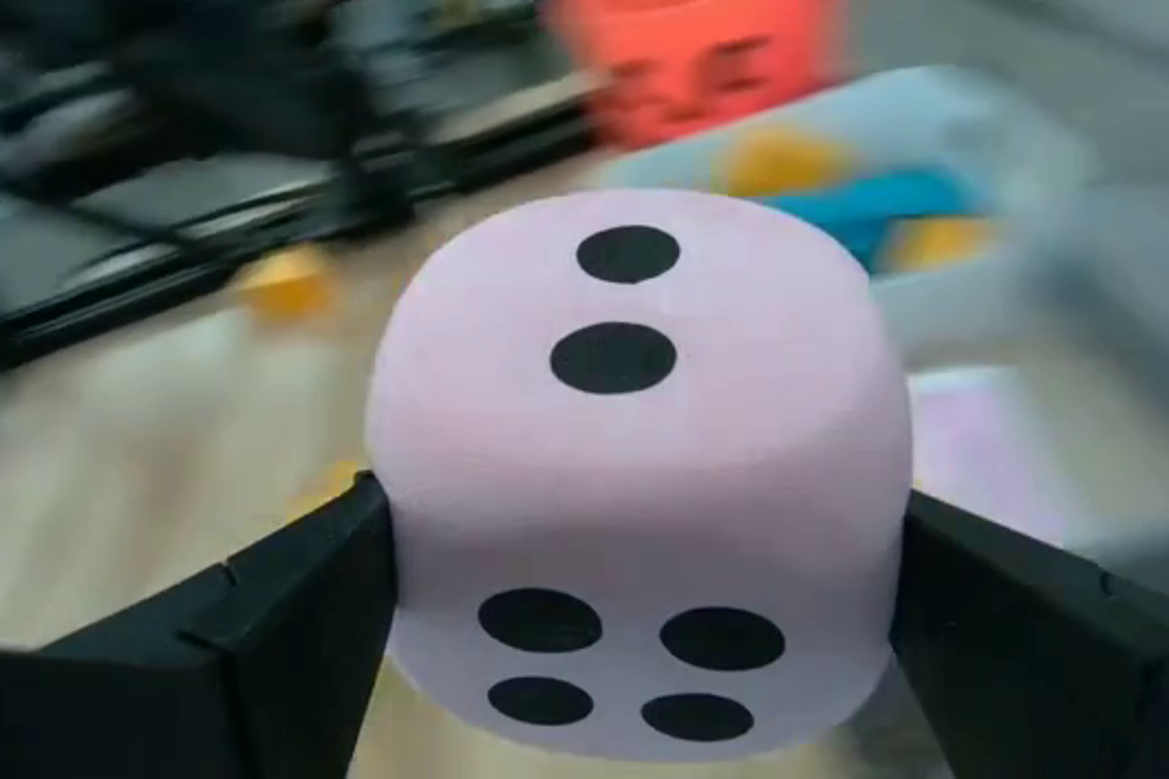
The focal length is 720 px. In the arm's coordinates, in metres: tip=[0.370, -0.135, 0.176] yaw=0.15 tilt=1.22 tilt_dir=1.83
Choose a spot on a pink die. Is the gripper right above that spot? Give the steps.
Pink die: pixel (640, 440)
Where the gripper would land: (638, 509)
Gap right in the image ≈ 0.006 m
Gap up in the image ≈ -0.010 m (measured in the arm's xy plane; from this camera angle, the point appears above the landing spot)
Image right, in the arm's axes = (cos(yaw), sin(yaw)) = (cos(0.15), sin(0.15)) = (0.989, 0.149)
Image up, in the arm's axes = (-sin(yaw), cos(yaw)) = (-0.149, 0.989)
Move = gap right × image right + gap up × image up = 0.006 × (0.989, 0.149) + (-0.010) × (-0.149, 0.989) = (0.007, -0.009) m
New position = tip + move = (0.370, -0.135) + (0.007, -0.009) = (0.377, -0.144) m
Distance to move = √(0.007² + (-0.009)²) = 0.011 m
Lined up (within 0.02 m)? 0.011 < 0.02, so yes
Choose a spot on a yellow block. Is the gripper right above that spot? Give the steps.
Yellow block: pixel (777, 162)
Where the gripper would land: (638, 509)
Gap right in the image ≈ 0.073 m
Gap up in the image ≈ 0.305 m
Image right, in the arm's axes = (cos(yaw), sin(yaw)) = (cos(0.15), sin(0.15)) = (0.989, 0.149)
Image up, in the arm's axes = (-sin(yaw), cos(yaw)) = (-0.149, 0.989)
Move = gap right × image right + gap up × image up = 0.073 × (0.989, 0.149) + 0.305 × (-0.149, 0.989) = (0.027, 0.313) m
New position = tip + move = (0.370, -0.135) + (0.027, 0.313) = (0.397, 0.178) m
Distance to move = √(0.027² + 0.313²) = 0.314 m
Lined up (within 0.02 m)? 0.314 ≥ 0.02, so no
